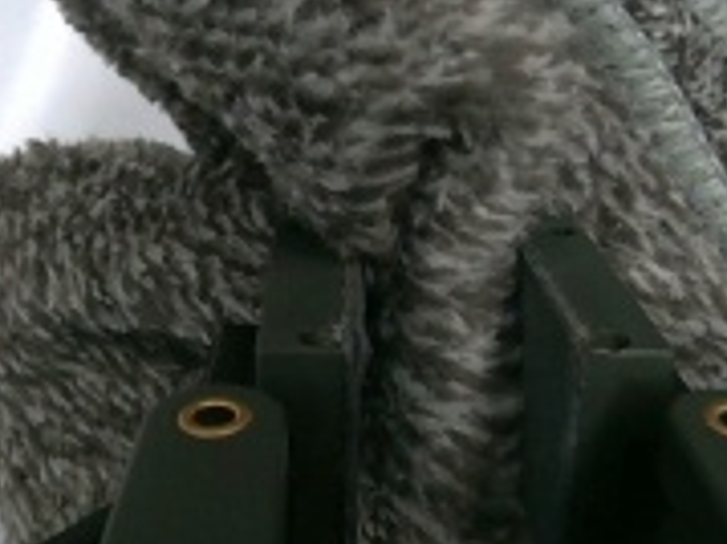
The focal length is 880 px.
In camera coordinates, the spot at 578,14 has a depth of 9.3 cm.
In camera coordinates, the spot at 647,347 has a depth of 7.7 cm.
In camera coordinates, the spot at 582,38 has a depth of 9.3 cm.
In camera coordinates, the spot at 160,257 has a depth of 11.3 cm.
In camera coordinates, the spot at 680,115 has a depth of 9.7 cm.
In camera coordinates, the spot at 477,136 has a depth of 9.2 cm.
